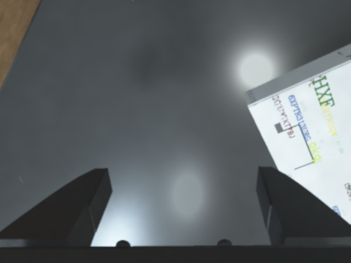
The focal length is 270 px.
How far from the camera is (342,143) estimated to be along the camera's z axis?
18.2 cm

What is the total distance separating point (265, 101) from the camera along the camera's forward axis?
0.556 feet

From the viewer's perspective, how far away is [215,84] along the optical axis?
18.9cm

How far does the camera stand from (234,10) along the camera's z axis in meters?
0.162

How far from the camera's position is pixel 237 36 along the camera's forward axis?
170 millimetres

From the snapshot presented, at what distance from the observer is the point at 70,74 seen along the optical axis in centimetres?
19.4

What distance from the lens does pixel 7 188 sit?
0.840 ft

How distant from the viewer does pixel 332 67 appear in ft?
0.513
